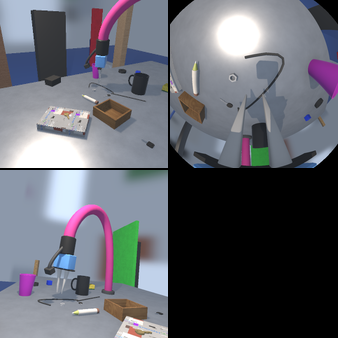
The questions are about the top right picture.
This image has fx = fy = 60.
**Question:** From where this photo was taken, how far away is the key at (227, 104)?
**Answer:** 16.9 centimetres

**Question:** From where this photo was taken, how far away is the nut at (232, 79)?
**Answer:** 13.1 centimetres

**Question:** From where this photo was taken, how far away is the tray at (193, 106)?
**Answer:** 13.9 centimetres

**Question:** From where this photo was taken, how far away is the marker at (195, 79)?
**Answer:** 11.3 centimetres

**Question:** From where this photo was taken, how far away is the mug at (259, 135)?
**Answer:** 18.7 centimetres

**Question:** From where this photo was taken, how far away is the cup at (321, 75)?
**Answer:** 8.2 centimetres

